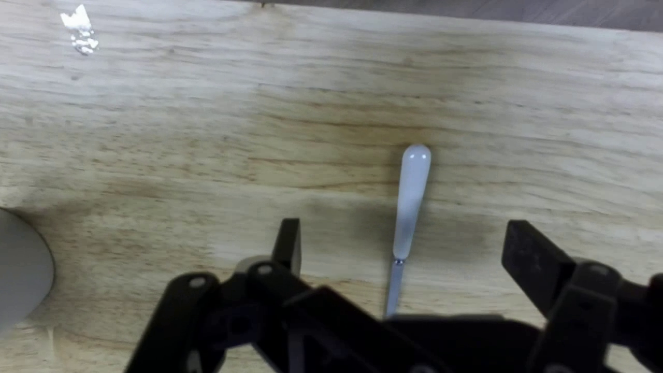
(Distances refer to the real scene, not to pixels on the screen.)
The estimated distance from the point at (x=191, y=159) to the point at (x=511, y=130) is 163 millimetres.
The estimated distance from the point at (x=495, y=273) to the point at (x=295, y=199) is 119 millimetres.
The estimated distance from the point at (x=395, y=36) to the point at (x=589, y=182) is 123 millimetres.
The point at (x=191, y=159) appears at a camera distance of 198 millimetres.
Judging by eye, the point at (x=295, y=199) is 203 millimetres from the camera.
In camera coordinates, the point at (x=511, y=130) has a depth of 187 millimetres.
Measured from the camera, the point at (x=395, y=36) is 177 millimetres away.
